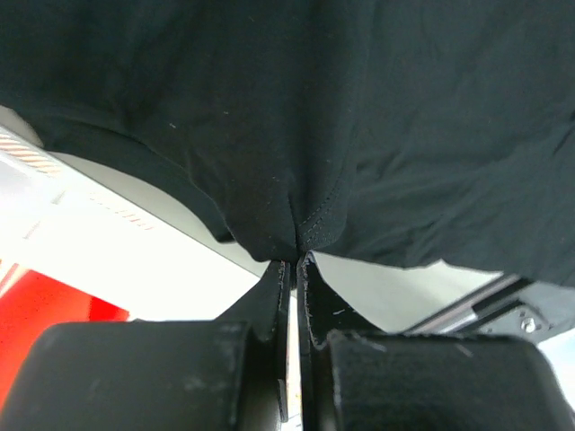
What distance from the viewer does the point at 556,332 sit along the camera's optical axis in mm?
420

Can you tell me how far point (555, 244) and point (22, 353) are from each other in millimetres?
461

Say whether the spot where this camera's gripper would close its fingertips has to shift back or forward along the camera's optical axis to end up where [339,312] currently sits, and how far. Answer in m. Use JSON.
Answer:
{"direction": "back", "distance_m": 0.065}

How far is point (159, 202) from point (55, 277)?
97 mm

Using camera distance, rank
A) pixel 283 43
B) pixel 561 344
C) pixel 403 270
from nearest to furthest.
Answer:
pixel 283 43 < pixel 403 270 < pixel 561 344

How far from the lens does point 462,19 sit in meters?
0.21

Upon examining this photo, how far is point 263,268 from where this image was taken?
1.117 feet

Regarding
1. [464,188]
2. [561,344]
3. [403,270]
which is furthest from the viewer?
[561,344]

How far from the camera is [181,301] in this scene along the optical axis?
0.27 m

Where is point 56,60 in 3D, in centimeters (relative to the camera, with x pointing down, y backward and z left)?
(-9.5, -21.2, 14.4)

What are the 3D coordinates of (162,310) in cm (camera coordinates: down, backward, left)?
(6.8, -25.1, 9.3)

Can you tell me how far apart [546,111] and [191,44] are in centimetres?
24.5

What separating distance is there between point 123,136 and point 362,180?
0.581 feet

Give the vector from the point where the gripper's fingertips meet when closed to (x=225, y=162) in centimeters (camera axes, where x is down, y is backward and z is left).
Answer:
(-5.4, -7.9, 4.5)

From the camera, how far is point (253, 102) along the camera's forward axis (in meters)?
0.22

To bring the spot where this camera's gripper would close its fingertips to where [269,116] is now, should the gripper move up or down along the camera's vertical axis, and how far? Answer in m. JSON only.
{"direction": "up", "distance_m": 0.080}

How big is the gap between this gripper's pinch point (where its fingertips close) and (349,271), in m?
0.21

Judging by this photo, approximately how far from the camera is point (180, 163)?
25.4 centimetres

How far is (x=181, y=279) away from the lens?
0.922 ft

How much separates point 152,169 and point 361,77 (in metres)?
0.16

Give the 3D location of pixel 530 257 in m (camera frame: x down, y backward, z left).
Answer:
(0.040, -0.338, -0.232)

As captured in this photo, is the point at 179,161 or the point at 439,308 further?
the point at 439,308

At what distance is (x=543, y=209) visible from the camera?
30.1cm

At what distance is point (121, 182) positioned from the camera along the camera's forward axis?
10.79 inches

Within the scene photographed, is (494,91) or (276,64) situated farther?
(494,91)

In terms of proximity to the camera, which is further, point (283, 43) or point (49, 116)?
point (49, 116)

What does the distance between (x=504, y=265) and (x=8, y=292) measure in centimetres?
46.3
